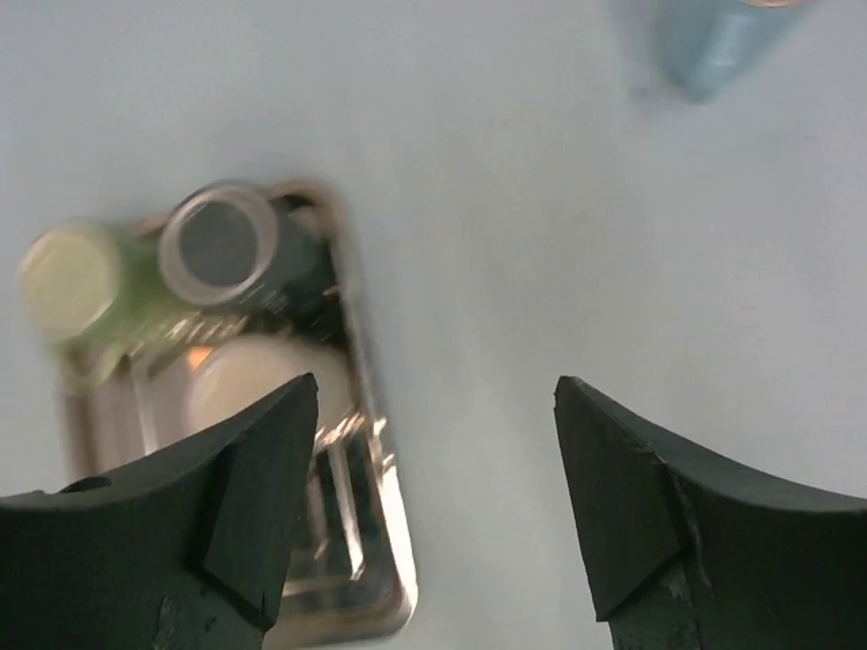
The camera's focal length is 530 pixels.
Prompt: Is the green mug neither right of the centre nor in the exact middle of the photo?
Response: Yes.

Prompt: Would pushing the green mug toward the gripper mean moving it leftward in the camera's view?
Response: No.

